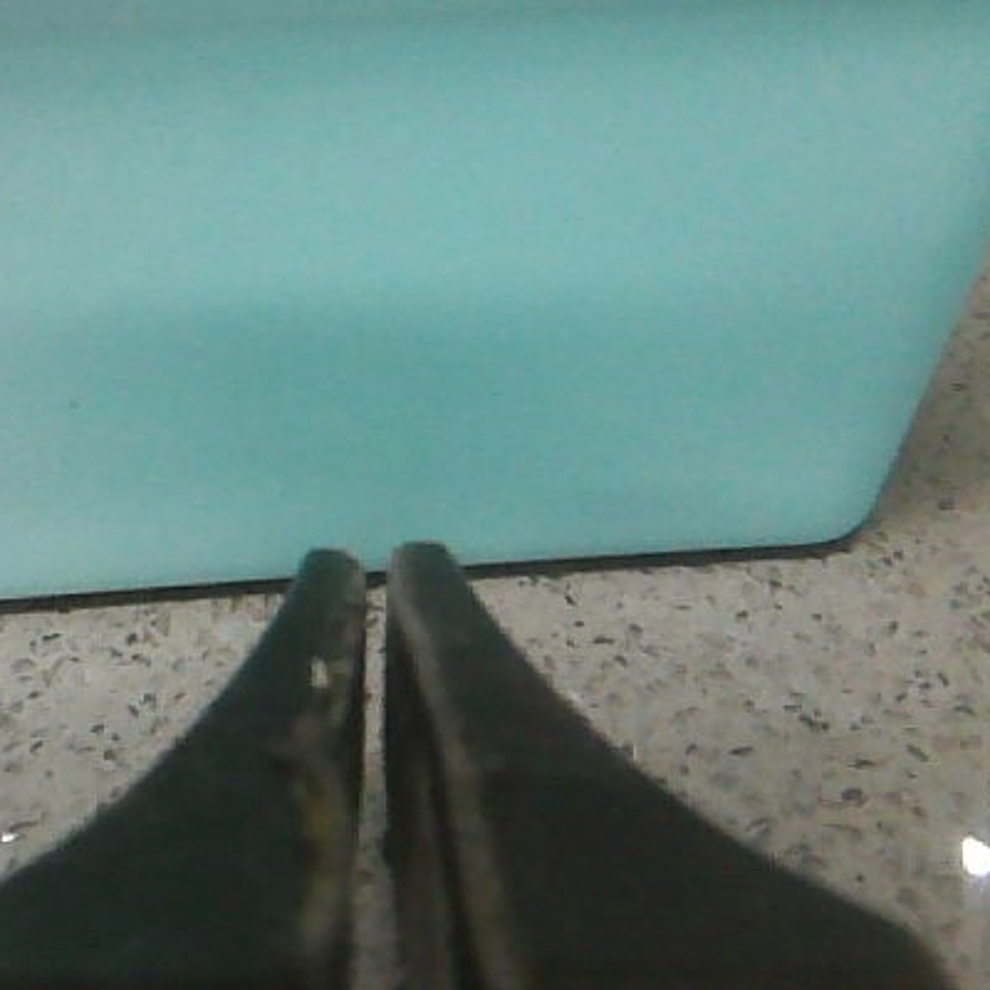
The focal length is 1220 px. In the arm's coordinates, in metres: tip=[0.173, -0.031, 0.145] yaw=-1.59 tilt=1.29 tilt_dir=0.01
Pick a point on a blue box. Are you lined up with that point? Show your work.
Blue box: pixel (320, 223)
Where the gripper would land, going straight down: (377, 916)
Offset right in the picture ≈ -0.004 m
Offset up in the picture ≈ 0.044 m
Picture right, in the arm's axes = (cos(yaw), sin(yaw)) = (cos(-1.59), sin(-1.59)) = (-0.019, -1.000)
Picture up, in the arm's axes = (-sin(yaw), cos(yaw)) = (1.000, -0.019)
Move = offset right × picture right + offset up × picture up = -0.004 × (-0.019, -1.000) + 0.044 × (1.000, -0.019) = (0.044, 0.003) m
New position = tip + move = (0.173, -0.031) + (0.044, 0.003) = (0.217, -0.028) m
Length of the move = √(0.044² + 0.003²) = 0.044 m
Lined up (within 0.02 m)? 0.044 ≥ 0.02, so no
